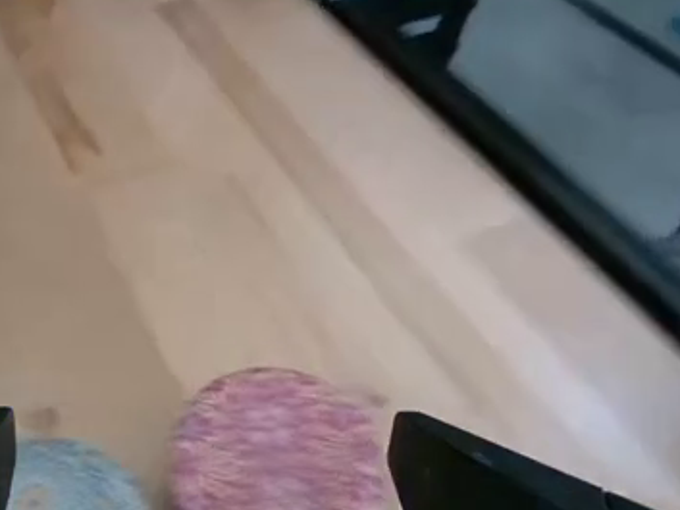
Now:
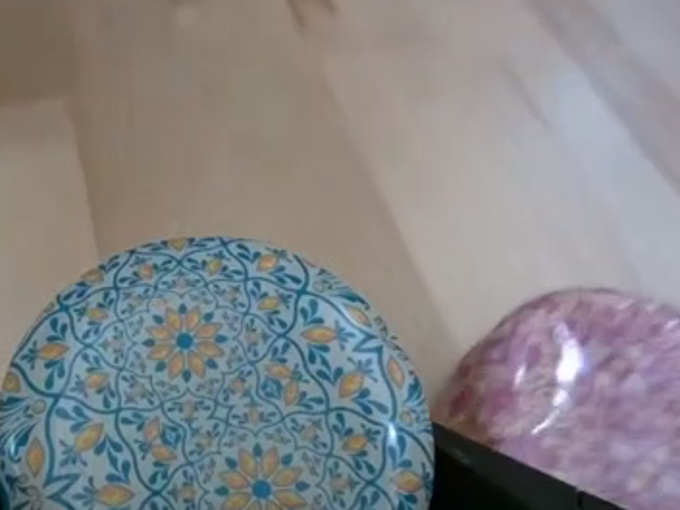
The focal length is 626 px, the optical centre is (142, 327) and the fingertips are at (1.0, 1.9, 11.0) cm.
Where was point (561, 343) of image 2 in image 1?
[227, 413]
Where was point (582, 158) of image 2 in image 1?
[291, 251]
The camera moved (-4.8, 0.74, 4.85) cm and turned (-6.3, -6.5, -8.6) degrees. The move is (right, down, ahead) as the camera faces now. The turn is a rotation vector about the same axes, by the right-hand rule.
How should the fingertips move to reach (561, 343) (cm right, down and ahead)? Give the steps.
In image 1: (227, 413)
Lens distortion: small
Corrected for the turn = (227, 413) rotated by (6.3, 6.5, 8.6) degrees = (290, 362)
Parallax in x = 290 - 561 = -271 px
Pixels from centre = 290 - 142 = 148 px
Depth = (focal length · move right - pixels from centre · move ahead) / parallax = (626 · (-4.8) - 148 · 4.85) / (-271) = (-3004.8 - 717.8) / (-271) = -3722.6 / (-271) = 13.7 cm
Right of the camera = (x - centre x) · depth / focal length = (561 - 142) · 13.7 / 626 = 9.2 cm
Down from the camera = (y - centre y) · depth / focal length = (343 - 327) · 13.7 / 626 = 0.4 cm
From the fingertips = (right, down, depth) - fingertips = (9.2, 0.4, 13.7) - (1.0, 1.9, 11.0) = (8.2, -1.5, 2.7) cm
Would the fingertips close on that exact spot? no
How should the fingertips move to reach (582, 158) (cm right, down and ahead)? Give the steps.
In image 1: (291, 251)
Lens distortion: small
Corrected for the turn = (291, 251) rotated by (6.3, 6.5, 8.6) degrees = (387, 206)
Parallax in x = 387 - 582 = -195 px
Pixels from centre = 387 - 142 = 245 px
Depth = (focal length · move right - pixels from centre · move ahead) / parallax = (626 · (-4.8) - 245 · 4.85) / (-195) = (-3004.8 - 1188.25) / (-195) = -4193.05 / (-195) = 21.5 cm
Right of the camera ≈ 15.3 cm
Down from the camera ≈ -5.9 cm
From the fingertips = (right, down, depth) - fingertips = (15.3, -5.9, 21.5) - (1.0, 1.9, 11.0) = (14.3, -7.8, 10.5) cm
Would the fingertips close on that exact spot? no
